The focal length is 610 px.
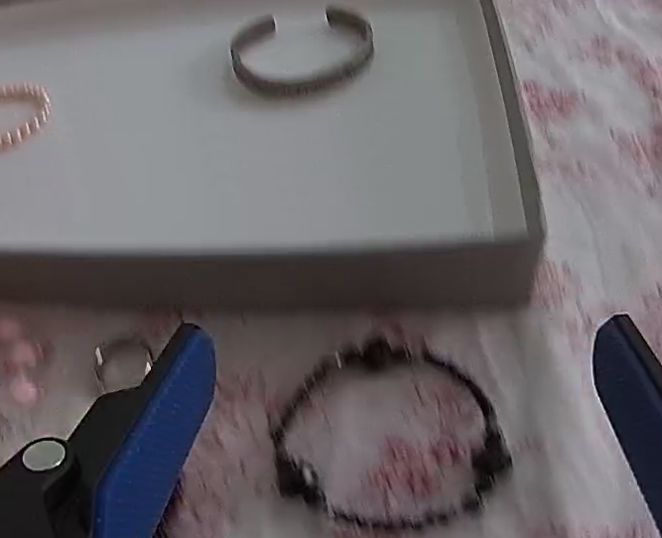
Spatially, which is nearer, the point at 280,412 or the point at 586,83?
the point at 280,412

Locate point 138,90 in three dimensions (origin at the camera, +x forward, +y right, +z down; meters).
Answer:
(0.274, -0.094, -0.081)

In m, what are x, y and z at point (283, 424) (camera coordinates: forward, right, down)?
(0.170, -0.014, 0.044)

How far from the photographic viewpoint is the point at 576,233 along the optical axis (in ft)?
0.646

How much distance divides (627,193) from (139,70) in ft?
0.760

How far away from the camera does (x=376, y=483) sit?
158 mm

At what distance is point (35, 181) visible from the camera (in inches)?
9.71

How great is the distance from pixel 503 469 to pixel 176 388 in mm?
93

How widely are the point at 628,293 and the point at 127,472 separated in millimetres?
159

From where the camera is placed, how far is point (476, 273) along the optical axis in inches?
6.62

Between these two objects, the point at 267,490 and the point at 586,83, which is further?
the point at 586,83

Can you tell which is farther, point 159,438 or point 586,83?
point 586,83

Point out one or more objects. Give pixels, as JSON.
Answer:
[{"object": "black beaded bracelet", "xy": [393, 438]}]

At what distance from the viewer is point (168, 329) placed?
0.195 m

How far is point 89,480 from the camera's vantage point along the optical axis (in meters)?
0.076

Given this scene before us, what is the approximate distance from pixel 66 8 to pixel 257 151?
0.190 m

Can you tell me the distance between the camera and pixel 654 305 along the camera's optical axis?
0.175 metres

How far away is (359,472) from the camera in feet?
0.525
